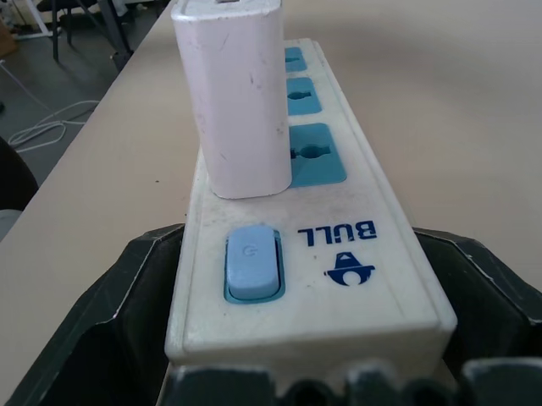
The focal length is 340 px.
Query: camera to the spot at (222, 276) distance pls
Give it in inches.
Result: 3 inches.
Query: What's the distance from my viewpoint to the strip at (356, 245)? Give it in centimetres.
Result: 7 centimetres.
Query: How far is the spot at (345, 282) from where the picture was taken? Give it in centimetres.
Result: 7 centimetres.
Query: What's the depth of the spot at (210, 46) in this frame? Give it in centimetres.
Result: 6 centimetres.
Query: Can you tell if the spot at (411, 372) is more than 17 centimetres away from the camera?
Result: No.
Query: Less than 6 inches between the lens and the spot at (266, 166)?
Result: Yes.
